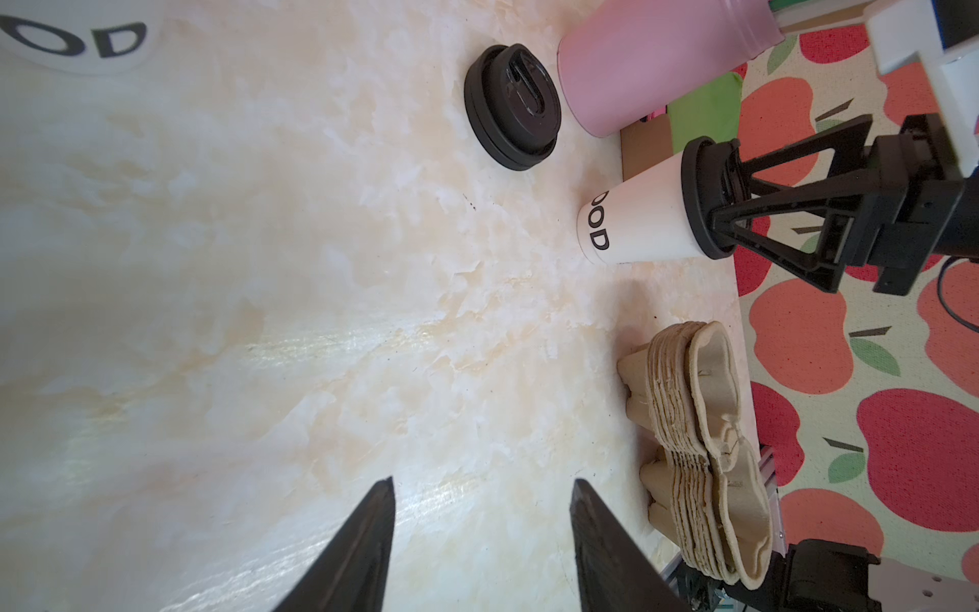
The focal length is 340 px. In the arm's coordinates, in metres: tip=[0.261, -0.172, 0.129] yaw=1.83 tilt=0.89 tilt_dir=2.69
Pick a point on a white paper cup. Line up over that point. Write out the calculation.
White paper cup: pixel (641, 223)
Spot straight below the gripper: (347, 428)
Gap right in the image ~ 0.209 m
Gap up in the image ~ 0.138 m
Image right, in the arm's axes = (cos(yaw), sin(yaw)) = (cos(1.83), sin(1.83)) = (-0.256, 0.967)
Image up, in the arm's axes = (-sin(yaw), cos(yaw)) = (-0.967, -0.256)
Move = gap right * image right + gap up * image up = 0.209 * (-0.256, 0.967) + 0.138 * (-0.967, -0.256) = (-0.187, 0.167) m
Target = tip + move = (0.261, -0.172) + (-0.187, 0.167) = (0.074, -0.005) m
Length of the move = sqrt((-0.187)**2 + 0.167**2) = 0.251 m
Lined up before moving (within 0.02 m)? 0.251 >= 0.02, so no
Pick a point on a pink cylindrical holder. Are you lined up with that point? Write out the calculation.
Pink cylindrical holder: pixel (651, 57)
Spot straight below the gripper: (347, 428)
Gap right in the image ~ 0.206 m
Gap up in the image ~ 0.267 m
Image right, in the arm's axes = (cos(yaw), sin(yaw)) = (cos(1.83), sin(1.83)) = (-0.256, 0.967)
Image up, in the arm's axes = (-sin(yaw), cos(yaw)) = (-0.967, -0.256)
Move = gap right * image right + gap up * image up = 0.206 * (-0.256, 0.967) + 0.267 * (-0.967, -0.256) = (-0.311, 0.131) m
Target = tip + move = (0.261, -0.172) + (-0.311, 0.131) = (-0.050, -0.041) m
Length of the move = sqrt((-0.311)**2 + 0.131**2) = 0.337 m
Lined up (within 0.02 m)? 0.337 >= 0.02, so no
